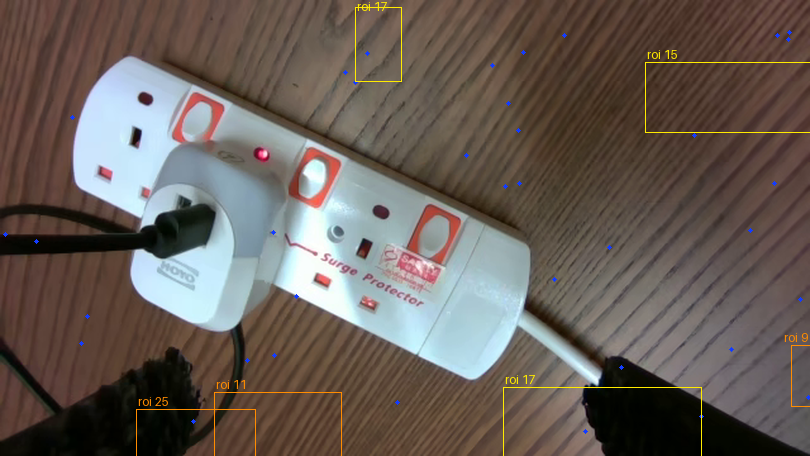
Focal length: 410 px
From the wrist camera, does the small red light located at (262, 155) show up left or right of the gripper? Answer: left
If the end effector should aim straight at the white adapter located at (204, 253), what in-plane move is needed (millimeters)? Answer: left: 70 mm, then up: 2 mm
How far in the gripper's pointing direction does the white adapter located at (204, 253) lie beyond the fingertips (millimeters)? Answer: 55 mm
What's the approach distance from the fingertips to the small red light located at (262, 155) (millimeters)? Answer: 95 mm
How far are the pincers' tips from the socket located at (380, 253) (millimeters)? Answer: 79 mm
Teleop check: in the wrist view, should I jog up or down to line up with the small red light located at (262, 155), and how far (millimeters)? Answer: up: 27 mm
